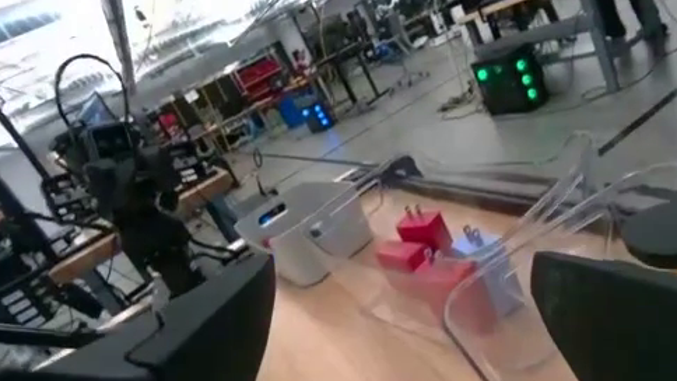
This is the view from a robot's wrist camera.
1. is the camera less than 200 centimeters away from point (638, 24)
No.
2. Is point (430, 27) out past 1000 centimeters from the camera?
No.
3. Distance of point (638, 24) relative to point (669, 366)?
415.1 centimeters.
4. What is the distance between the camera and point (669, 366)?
6.3 centimeters.
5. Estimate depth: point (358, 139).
496.4 centimeters.
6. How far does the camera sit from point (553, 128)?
291.2 centimeters.
